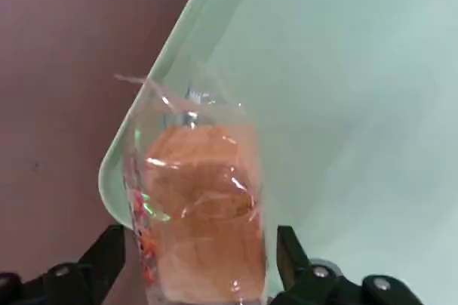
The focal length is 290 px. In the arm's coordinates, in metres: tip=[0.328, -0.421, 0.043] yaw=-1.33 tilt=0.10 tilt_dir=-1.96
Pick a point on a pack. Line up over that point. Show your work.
Pack: at (198, 213)
Going straight down, the gripper lands at: (202, 232)
Offset right in the picture ≈ -0.002 m
Offset up in the picture ≈ 0.021 m
Picture right, in the arm's axes = (cos(yaw), sin(yaw)) = (cos(-1.33), sin(-1.33)) = (0.238, -0.971)
Picture up, in the arm's axes = (-sin(yaw), cos(yaw)) = (0.971, 0.238)
Move = offset right * picture right + offset up * picture up = -0.002 * (0.238, -0.971) + 0.021 * (0.971, 0.238) = (0.020, 0.007) m
Target = tip + move = (0.328, -0.421) + (0.020, 0.007) = (0.348, -0.414) m
Distance to move = sqrt(0.020^2 + 0.007^2) = 0.021 m
Lined up already (within 0.02 m)? 0.021 >= 0.02, so no
